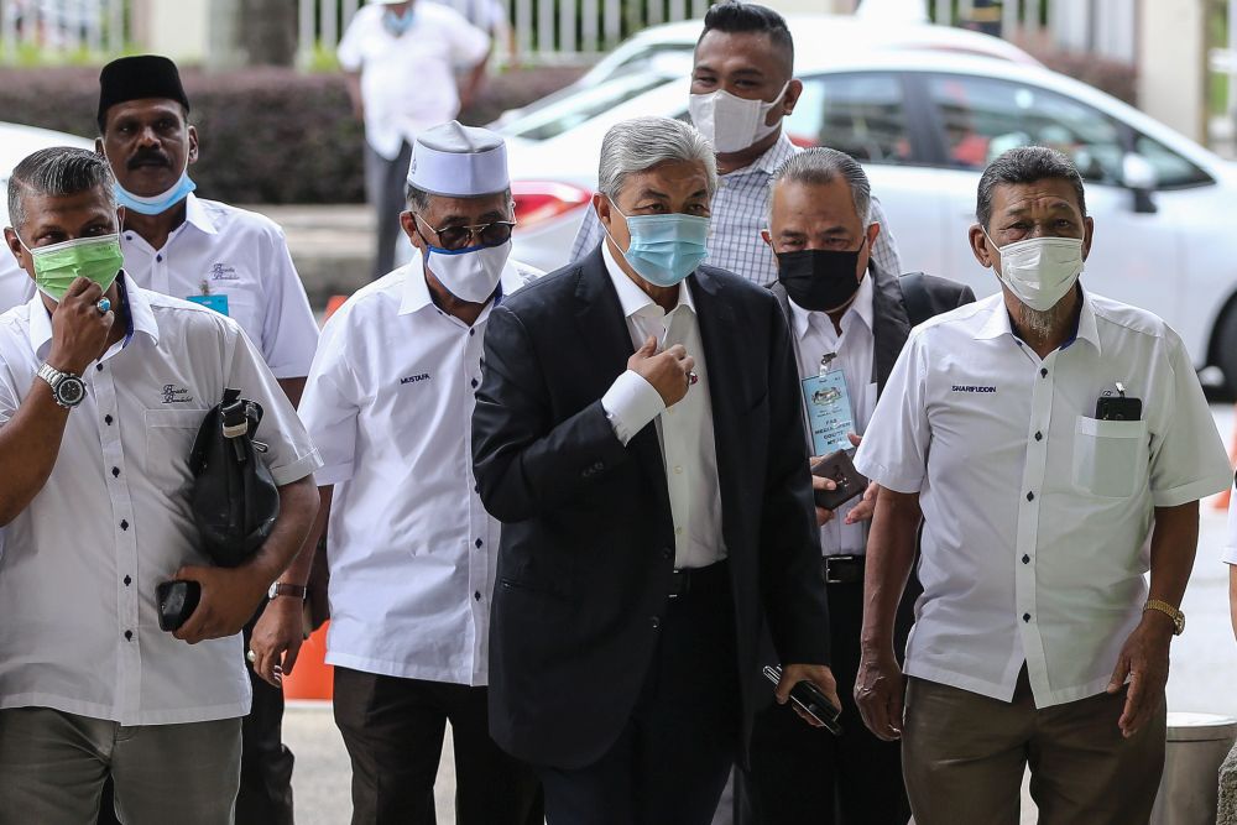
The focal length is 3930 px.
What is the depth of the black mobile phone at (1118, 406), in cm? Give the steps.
Edge pixels: (1095, 406), (1142, 407)
Physical size parallel to the image plane: about 9.5 cm
Size in pixels = sqrt((1142 - 1095)^2 + (407 - 406)^2) = 47 px
Depth = focal length * physical size / size in pixels = 3930 * 9.5 / 47 = 794.4 cm
